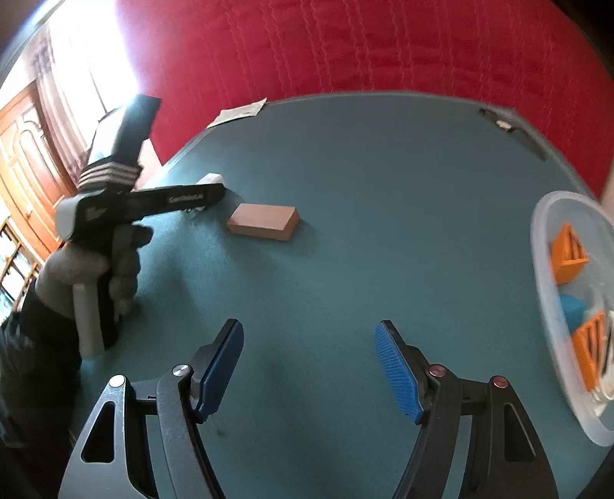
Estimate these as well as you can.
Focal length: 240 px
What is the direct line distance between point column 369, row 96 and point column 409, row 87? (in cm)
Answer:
11.6 cm
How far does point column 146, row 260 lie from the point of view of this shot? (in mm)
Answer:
221 mm
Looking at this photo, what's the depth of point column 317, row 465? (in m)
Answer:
0.089 m
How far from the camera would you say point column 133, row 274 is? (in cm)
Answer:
16.0 cm
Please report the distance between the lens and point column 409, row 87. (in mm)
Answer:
398 mm
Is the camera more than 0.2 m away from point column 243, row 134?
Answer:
Yep
